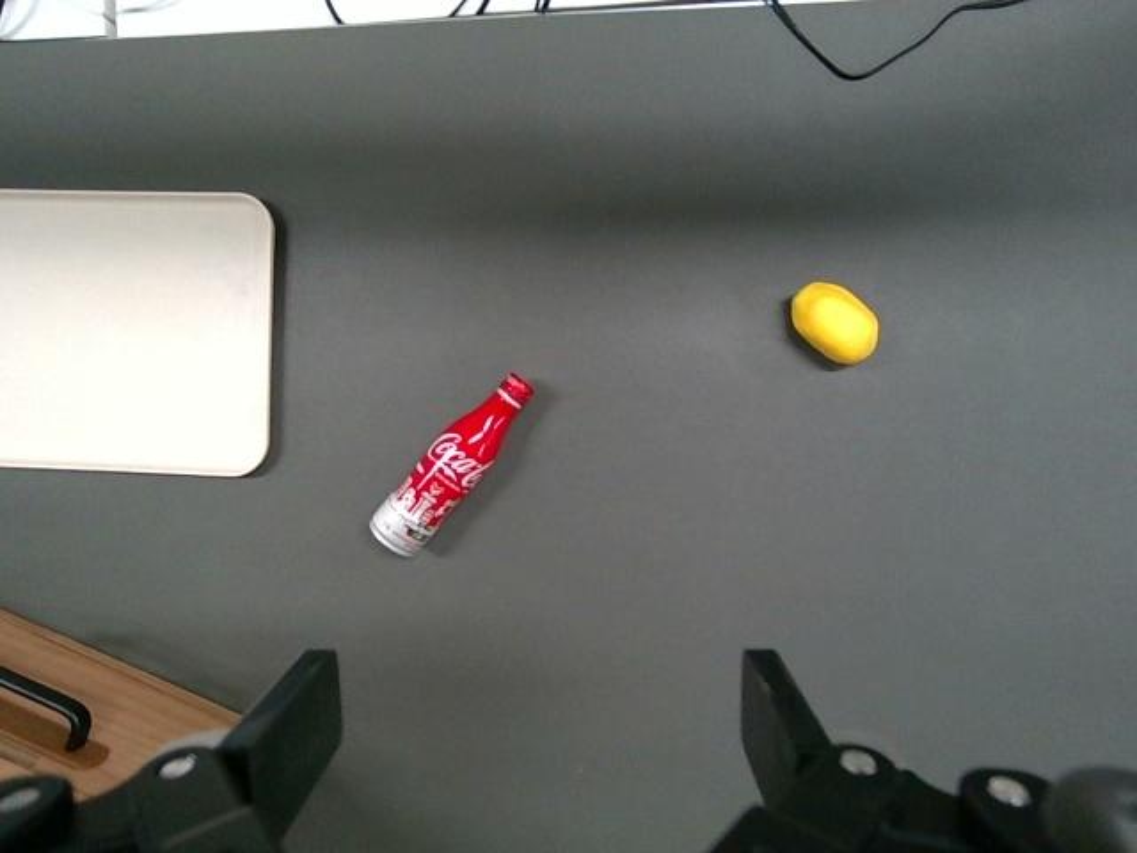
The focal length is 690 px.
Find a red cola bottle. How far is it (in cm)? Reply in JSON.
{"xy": [450, 468], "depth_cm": 60.7}
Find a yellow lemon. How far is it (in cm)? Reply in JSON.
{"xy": [834, 326], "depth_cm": 59.0}
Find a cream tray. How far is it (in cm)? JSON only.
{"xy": [134, 329], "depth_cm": 66.3}
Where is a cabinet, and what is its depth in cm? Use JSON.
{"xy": [123, 731], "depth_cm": 58.5}
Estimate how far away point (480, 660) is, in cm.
65.5
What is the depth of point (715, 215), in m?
0.634
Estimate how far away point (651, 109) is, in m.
0.634
